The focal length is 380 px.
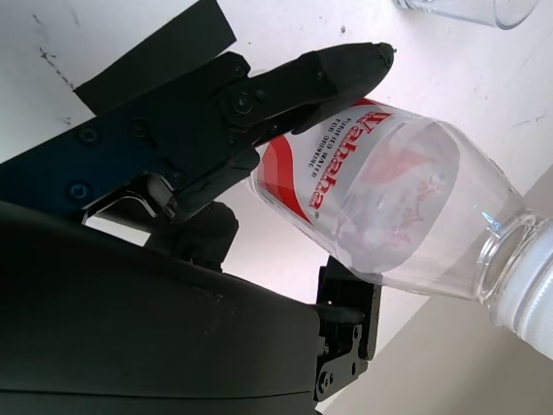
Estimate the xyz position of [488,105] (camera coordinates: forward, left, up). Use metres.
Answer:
(0.425, -0.243, 0.117)

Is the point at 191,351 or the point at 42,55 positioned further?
the point at 42,55

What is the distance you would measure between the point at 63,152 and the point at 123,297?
29mm

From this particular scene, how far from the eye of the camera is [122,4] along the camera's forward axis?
0.192 metres

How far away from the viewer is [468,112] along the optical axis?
40.8 centimetres

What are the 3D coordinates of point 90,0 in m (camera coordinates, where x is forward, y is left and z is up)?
(0.185, 0.088, 0.098)

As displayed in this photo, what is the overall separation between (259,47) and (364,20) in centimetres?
9.1

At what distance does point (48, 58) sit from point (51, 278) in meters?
0.175

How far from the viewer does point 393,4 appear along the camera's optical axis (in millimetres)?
284

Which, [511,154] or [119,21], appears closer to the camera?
[119,21]

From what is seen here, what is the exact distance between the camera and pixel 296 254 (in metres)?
0.365

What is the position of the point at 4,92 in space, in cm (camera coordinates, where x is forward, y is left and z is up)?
(18.2, 12.6, 5.3)

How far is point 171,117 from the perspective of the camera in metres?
0.077

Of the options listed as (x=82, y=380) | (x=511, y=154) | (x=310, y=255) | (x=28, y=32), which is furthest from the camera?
(x=511, y=154)

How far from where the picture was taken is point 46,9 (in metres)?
0.177

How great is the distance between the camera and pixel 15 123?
19.0 cm

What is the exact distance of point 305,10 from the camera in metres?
0.246

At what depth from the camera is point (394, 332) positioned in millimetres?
603

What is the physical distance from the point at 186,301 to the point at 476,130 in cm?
45.9

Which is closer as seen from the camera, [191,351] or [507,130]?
[191,351]

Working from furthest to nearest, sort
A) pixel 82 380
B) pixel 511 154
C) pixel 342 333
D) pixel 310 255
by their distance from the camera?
pixel 511 154
pixel 310 255
pixel 342 333
pixel 82 380

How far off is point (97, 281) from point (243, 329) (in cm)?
2.9
